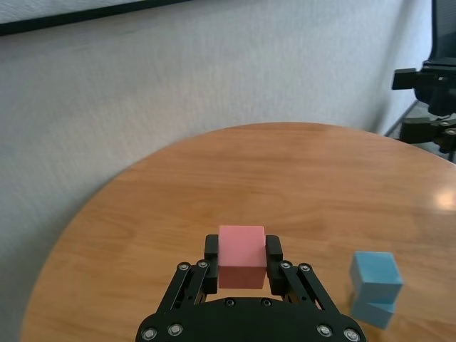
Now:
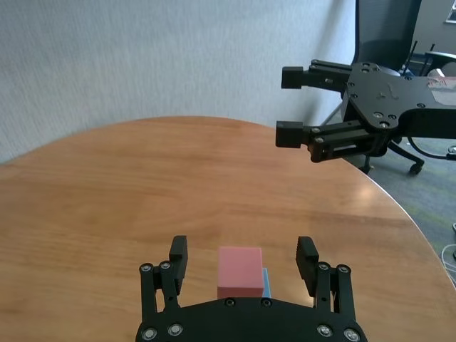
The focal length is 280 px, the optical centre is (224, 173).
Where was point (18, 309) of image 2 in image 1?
[165, 281]
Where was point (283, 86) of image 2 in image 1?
[392, 88]
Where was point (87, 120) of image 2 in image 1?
[185, 130]
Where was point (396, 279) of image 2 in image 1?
out of view
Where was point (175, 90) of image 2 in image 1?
[255, 100]
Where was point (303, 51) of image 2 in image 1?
[374, 52]
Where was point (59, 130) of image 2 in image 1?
[164, 139]
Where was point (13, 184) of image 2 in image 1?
[137, 185]
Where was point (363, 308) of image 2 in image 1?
out of view
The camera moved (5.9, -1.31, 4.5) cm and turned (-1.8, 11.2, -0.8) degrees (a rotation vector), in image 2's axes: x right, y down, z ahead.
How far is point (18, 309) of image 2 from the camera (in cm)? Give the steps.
In image 1: (165, 281)
Lens distortion: small
Without the rotation = (165, 281) rotated by (1.8, -11.2, 0.8) degrees = (104, 276)
Parallax in x = 104 − 18 = 86 px
Pixels from centre = 104 − 224 = -120 px
Depth = (focal length × move right − pixels from centre × move ahead) ÷ parallax = (280 × 5.9 − (-120) × 4.5) ÷ 86 = (1652 − (-540)) ÷ 86 = 2192 ÷ 86 = 25.5 cm
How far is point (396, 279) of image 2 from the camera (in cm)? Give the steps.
In image 1: out of view, so can't triangulate
Depth by eye ≈ 27.9 cm
